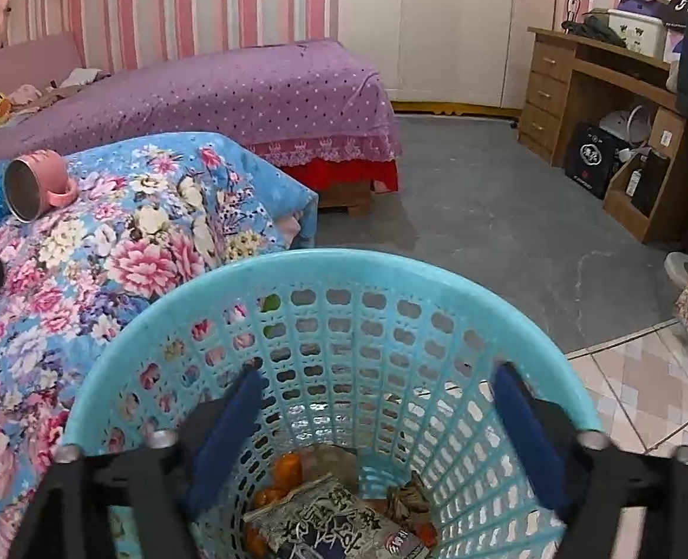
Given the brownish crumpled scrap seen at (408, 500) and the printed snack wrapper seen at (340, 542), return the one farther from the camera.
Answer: brownish crumpled scrap
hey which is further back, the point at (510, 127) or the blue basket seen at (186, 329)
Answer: point at (510, 127)
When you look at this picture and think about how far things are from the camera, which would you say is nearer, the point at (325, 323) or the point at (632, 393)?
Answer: point at (325, 323)
